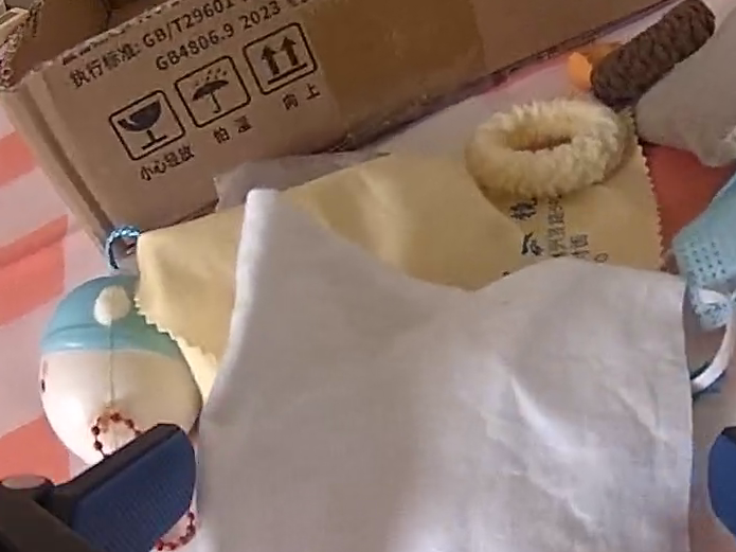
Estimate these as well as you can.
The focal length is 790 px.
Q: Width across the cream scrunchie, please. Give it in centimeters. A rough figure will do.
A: 5 cm
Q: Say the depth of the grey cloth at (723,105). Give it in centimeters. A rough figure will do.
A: 19 cm
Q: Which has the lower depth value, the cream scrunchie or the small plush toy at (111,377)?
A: the small plush toy
